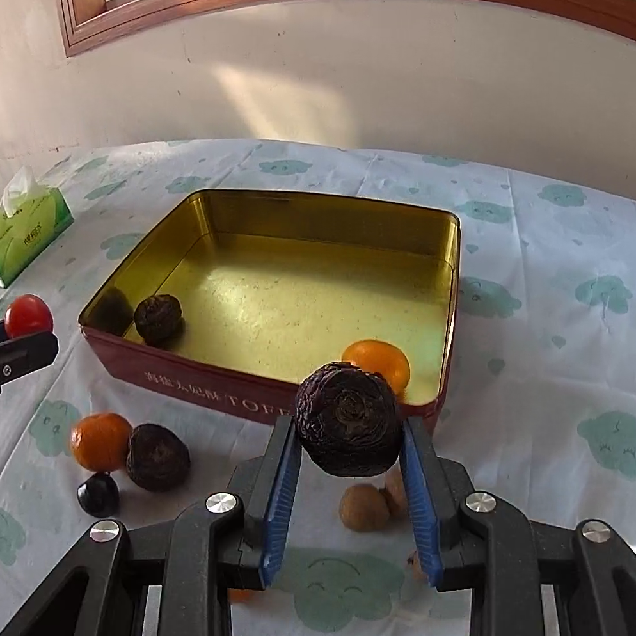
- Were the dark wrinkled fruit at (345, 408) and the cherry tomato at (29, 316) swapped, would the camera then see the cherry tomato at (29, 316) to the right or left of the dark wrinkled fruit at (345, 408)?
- right
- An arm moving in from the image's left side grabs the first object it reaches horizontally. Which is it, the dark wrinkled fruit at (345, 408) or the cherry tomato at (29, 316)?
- the cherry tomato
